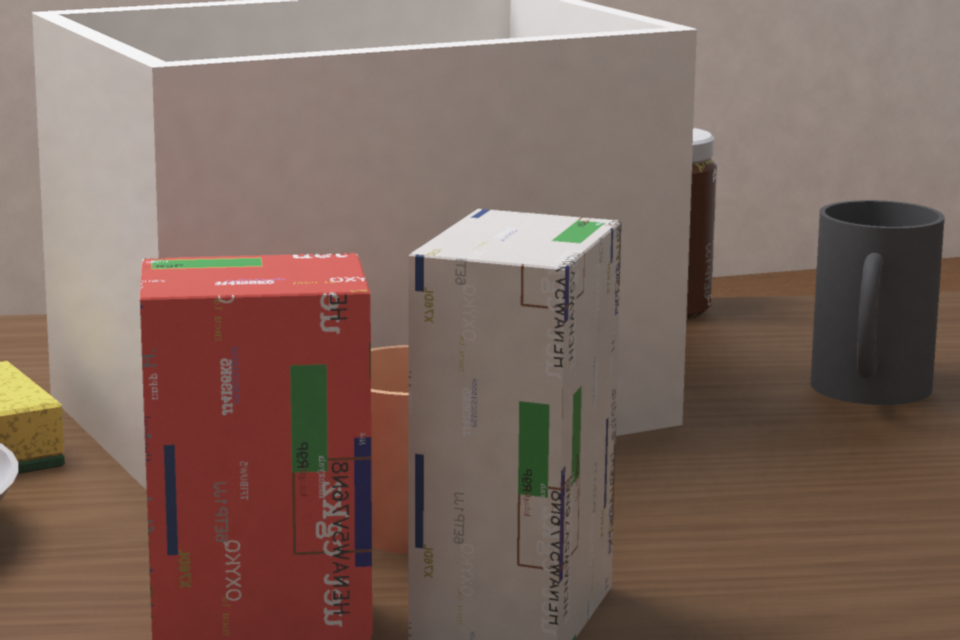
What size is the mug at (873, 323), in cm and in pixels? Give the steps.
Real size ~ 12.6 cm
Endpoints: (868, 404), (883, 200)
Size in pixels = sqrt((883 - 868)**2 + (404 - 200)**2) = 205 px
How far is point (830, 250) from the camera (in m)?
1.22
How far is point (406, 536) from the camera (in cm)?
100.3
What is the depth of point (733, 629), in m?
0.93
